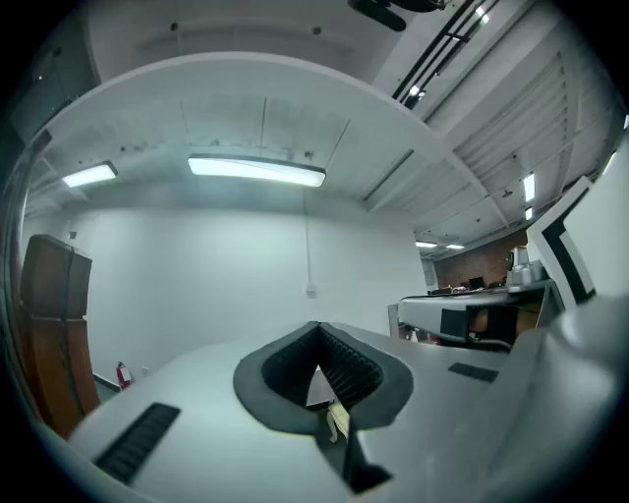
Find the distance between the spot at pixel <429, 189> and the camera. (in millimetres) 1900 millimetres
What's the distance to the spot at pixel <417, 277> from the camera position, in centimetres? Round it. 213 centimetres
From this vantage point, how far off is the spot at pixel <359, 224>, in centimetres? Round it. 203 centimetres
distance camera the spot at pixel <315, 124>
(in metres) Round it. 1.08 metres
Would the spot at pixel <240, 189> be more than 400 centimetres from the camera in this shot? nope
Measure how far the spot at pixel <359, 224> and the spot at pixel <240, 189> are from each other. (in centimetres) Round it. 163 centimetres
